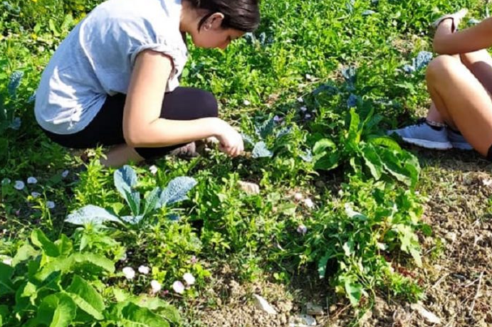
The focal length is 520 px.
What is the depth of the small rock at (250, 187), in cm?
269.1
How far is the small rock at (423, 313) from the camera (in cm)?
214.6
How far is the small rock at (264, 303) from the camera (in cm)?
213.1
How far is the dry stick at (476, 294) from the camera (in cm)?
220.9
